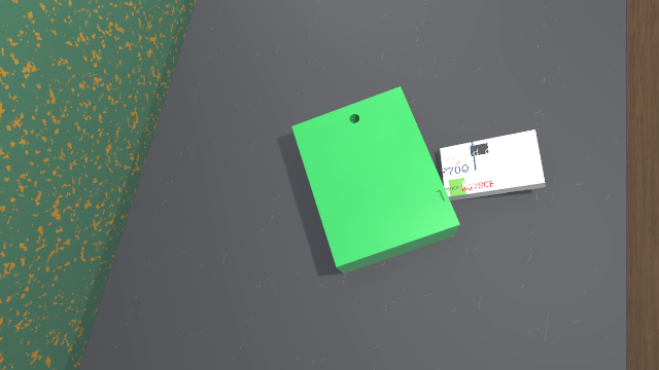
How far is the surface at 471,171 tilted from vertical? 72°
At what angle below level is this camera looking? 70°
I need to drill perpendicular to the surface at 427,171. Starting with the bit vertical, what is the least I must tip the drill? 0°
